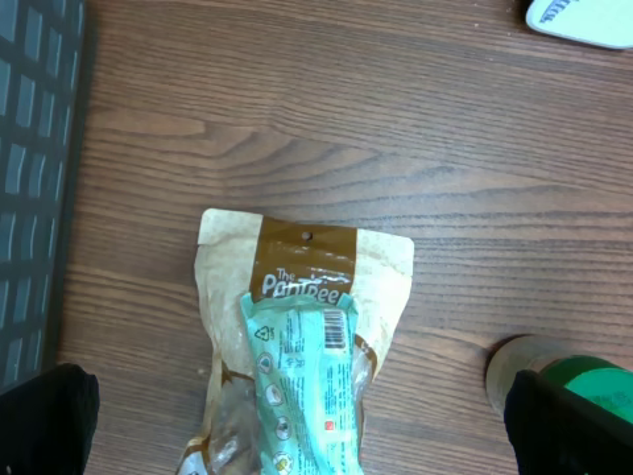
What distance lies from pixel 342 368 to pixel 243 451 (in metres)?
0.077

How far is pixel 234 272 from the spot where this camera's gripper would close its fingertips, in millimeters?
199

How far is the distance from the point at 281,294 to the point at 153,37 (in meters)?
0.215

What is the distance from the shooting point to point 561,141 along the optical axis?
0.322m

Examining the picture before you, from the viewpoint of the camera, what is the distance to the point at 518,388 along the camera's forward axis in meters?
0.093

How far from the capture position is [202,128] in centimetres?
31.5

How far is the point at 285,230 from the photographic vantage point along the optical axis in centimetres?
30.3

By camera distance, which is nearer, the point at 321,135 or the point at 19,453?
the point at 19,453

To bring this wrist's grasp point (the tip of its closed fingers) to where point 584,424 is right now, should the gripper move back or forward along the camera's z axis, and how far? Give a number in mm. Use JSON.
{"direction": "back", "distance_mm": 22}

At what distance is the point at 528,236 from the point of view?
0.320 meters

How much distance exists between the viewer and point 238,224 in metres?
0.302

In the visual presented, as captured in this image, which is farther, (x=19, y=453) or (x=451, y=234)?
(x=451, y=234)

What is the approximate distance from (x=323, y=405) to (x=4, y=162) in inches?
8.70

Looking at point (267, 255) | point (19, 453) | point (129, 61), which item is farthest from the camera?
point (129, 61)

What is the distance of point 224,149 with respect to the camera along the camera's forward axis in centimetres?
31.5

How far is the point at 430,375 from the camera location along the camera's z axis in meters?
0.316

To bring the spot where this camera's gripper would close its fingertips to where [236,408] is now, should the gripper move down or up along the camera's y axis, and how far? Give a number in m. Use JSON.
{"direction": "down", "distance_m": 0.073}

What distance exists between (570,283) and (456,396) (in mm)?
117

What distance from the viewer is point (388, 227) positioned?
31.7 centimetres

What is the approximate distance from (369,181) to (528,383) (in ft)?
0.781

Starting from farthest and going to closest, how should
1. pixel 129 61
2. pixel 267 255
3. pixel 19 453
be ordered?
pixel 129 61 → pixel 267 255 → pixel 19 453

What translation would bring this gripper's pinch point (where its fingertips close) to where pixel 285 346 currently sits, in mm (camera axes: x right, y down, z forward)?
(-14, 32, 164)

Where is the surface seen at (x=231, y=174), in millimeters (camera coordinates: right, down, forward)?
(-63, -46, 314)

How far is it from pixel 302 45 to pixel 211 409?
0.893ft

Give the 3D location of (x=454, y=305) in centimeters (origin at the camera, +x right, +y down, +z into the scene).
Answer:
(10.0, 5.0, 31.8)

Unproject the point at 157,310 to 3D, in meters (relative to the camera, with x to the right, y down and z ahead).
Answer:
(-0.118, 0.054, 0.311)

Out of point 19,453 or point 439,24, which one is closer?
point 19,453
